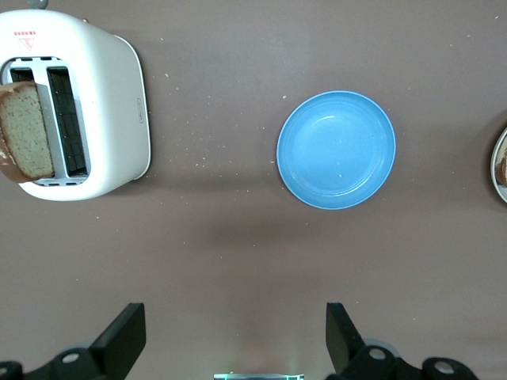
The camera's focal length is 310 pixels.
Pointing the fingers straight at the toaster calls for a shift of 18.7 cm left and 18.6 cm up.
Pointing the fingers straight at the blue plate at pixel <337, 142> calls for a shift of 14.7 cm right and 11.8 cm up.
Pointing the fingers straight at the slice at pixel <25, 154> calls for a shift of 24.3 cm left and 9.0 cm up.
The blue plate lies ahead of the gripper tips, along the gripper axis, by 37.1 cm.
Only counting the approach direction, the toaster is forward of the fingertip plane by 20.2 cm.
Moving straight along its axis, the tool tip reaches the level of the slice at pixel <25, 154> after 17.7 cm.
